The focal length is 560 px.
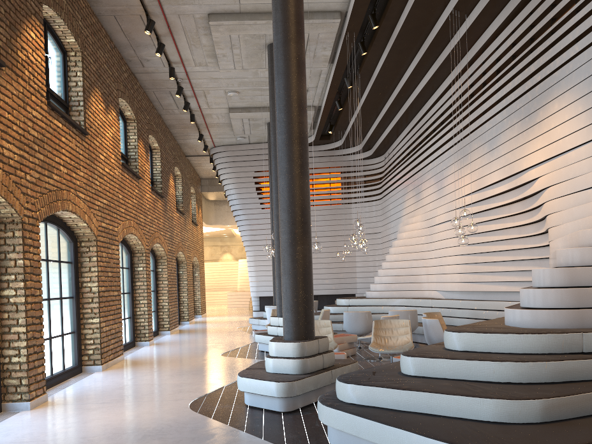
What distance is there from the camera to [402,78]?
504 inches

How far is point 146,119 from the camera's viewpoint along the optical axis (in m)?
14.2

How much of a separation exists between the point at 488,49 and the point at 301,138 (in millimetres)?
4838

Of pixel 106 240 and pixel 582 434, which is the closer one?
pixel 582 434

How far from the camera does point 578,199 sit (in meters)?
6.80

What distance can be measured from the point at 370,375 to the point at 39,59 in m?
5.84

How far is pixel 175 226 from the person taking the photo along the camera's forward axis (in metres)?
17.6

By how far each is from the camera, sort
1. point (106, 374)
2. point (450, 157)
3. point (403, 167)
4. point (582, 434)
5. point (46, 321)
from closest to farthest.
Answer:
1. point (582, 434)
2. point (46, 321)
3. point (106, 374)
4. point (450, 157)
5. point (403, 167)

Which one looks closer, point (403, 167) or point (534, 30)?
point (534, 30)

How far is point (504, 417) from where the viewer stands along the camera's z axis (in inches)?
146

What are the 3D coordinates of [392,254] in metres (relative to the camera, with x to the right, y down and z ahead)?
(2.44, 0.82, 14.27)

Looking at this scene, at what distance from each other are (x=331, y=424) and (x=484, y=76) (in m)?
7.48

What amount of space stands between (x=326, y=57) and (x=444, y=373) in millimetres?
8948

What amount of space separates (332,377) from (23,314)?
12.0 feet

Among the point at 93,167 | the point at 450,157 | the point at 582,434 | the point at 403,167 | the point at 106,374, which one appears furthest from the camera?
the point at 403,167

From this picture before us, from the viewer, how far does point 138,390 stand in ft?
23.9

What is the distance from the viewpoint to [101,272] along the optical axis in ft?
31.0

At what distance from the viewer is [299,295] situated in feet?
21.1

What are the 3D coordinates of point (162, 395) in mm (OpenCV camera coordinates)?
(-1703, 2197, 6937)

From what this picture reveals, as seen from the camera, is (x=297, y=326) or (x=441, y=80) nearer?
(x=297, y=326)

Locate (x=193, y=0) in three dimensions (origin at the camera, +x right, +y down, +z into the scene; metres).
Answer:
(-1.72, -3.67, 9.89)

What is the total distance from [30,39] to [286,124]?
3.41 metres

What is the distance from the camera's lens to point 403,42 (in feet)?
36.0
